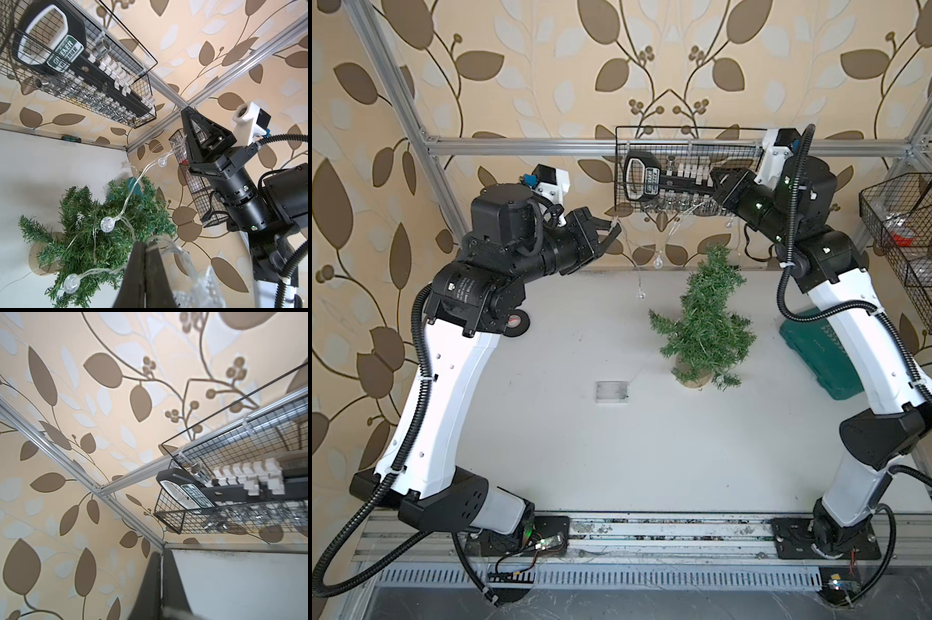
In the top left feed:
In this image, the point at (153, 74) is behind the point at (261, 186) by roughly 27.9 cm.
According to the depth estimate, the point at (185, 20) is 48.0 cm from the camera.
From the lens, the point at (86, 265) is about 33.1 cm away.
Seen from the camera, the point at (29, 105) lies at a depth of 52.6 cm.
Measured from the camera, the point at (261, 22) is 58.8 cm away.
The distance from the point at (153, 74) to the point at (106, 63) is 27.6 cm.
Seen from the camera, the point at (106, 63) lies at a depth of 32.6 cm.
